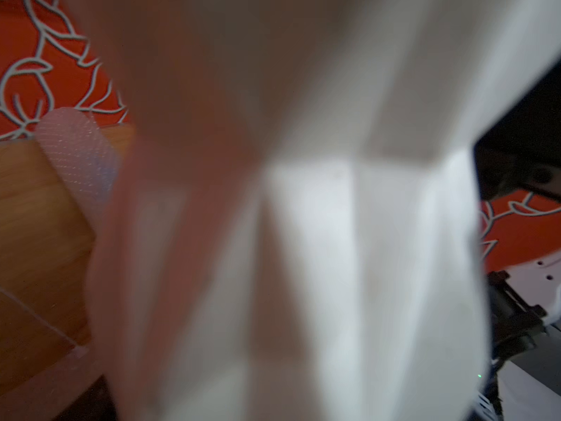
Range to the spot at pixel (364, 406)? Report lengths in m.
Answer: 0.082 m.
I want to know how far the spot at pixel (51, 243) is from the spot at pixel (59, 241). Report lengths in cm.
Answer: 0.7 cm.
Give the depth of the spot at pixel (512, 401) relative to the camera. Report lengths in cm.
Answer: 37.3 cm.
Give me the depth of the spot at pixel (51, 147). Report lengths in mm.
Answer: 367 mm.
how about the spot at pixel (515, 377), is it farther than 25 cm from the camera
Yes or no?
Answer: Yes.
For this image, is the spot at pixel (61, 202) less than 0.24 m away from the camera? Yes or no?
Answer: No.
